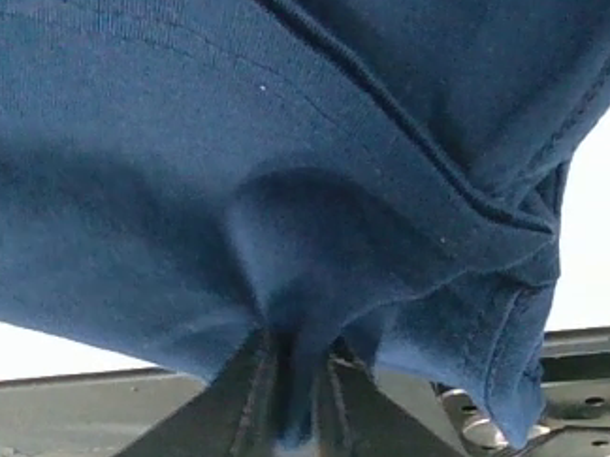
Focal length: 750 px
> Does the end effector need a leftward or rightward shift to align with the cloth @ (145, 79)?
left
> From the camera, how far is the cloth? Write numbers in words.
thirteen centimetres
